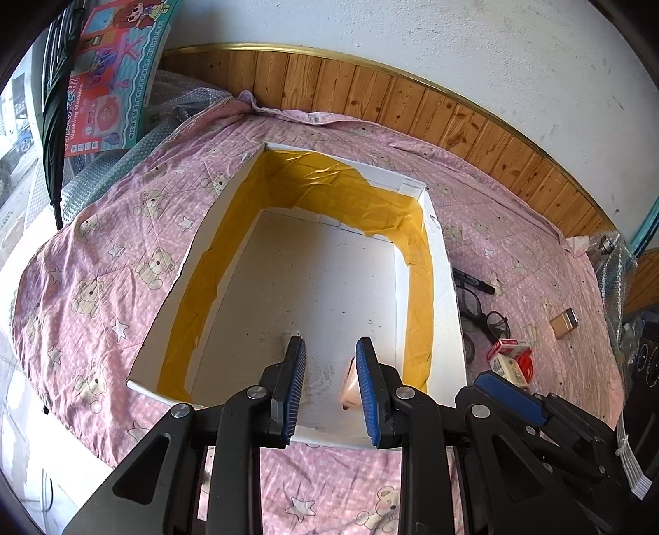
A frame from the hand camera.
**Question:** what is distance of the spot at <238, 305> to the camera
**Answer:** 0.281 metres.

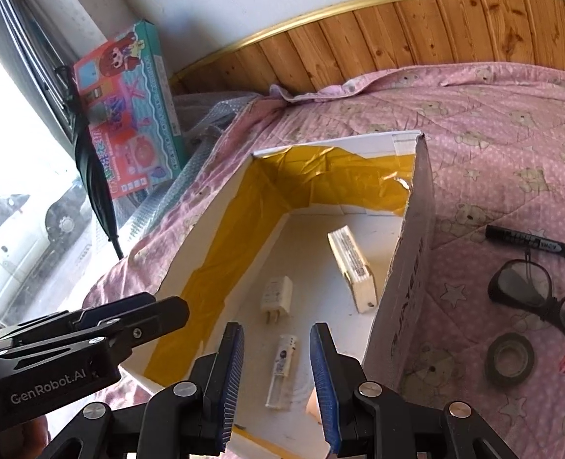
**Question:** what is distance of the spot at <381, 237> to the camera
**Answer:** 0.353 metres.

